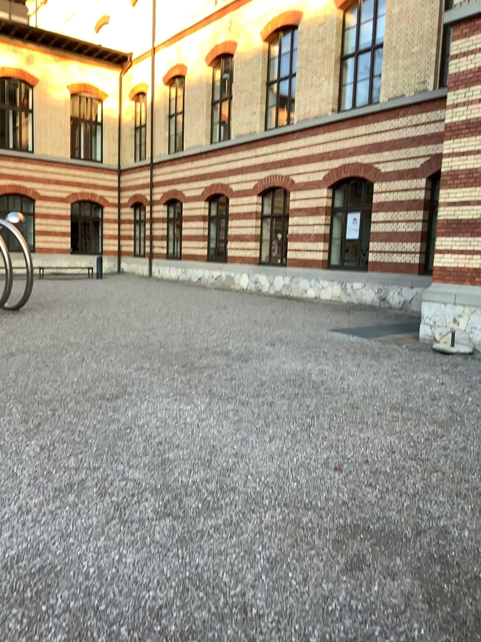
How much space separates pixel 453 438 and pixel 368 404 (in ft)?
2.82

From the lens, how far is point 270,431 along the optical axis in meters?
4.36

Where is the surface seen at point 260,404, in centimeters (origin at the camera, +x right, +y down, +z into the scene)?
(19, 83, 491)

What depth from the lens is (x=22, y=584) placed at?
2.43 metres

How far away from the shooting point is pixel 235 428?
4395mm

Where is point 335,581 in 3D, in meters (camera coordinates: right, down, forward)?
(0.45, 1.26, 2.49)

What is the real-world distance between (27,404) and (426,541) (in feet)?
11.3

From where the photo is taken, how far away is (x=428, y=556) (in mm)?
2703

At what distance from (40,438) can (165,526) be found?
5.18 feet

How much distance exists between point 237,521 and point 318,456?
110cm

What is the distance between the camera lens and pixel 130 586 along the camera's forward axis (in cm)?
243

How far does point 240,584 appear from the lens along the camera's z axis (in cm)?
247

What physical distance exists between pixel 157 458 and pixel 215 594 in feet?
5.06

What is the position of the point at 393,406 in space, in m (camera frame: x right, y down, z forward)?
(1.40, 0.84, 4.84)

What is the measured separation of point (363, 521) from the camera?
9.98 ft

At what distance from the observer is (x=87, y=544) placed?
2.75m

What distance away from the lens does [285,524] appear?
300 centimetres
